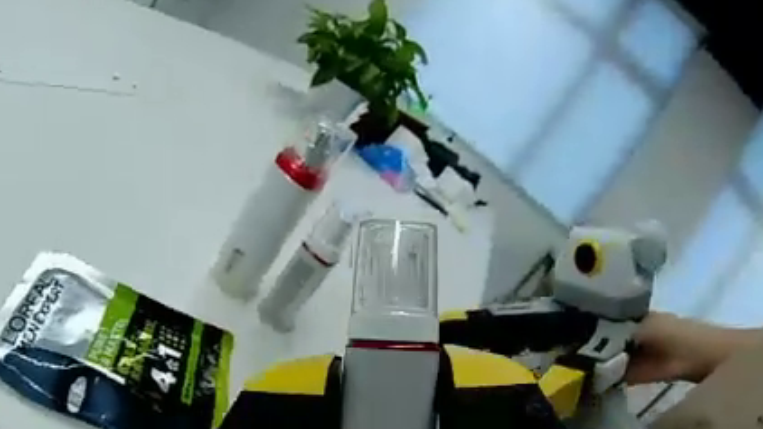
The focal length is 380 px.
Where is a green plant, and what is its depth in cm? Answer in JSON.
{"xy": [367, 53], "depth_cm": 95.8}
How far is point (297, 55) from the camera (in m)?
2.446
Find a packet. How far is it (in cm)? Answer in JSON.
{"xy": [94, 352], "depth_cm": 16.7}
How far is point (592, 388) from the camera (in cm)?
18.3
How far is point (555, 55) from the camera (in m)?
2.017
